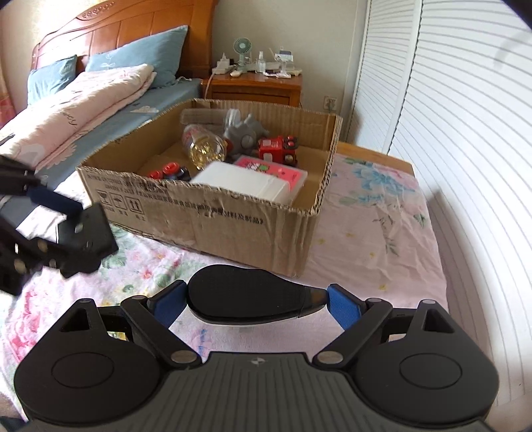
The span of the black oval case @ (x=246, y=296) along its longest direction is 79 millimeters.
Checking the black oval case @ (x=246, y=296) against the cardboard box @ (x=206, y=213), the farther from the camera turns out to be the cardboard box.
